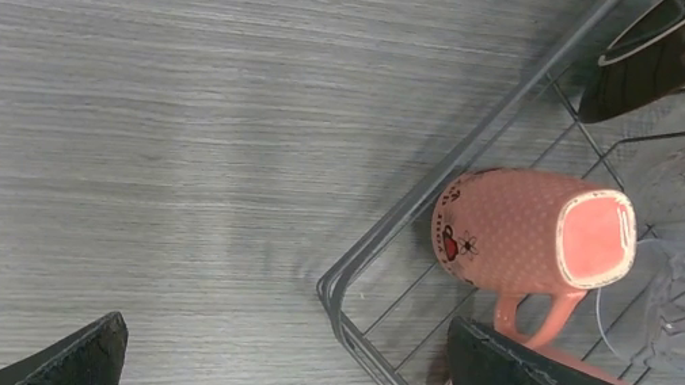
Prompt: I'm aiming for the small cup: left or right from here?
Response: Right.

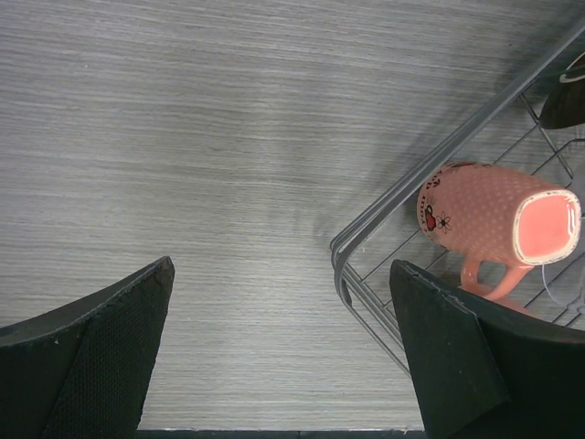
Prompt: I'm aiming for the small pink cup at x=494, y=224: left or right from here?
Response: Right.

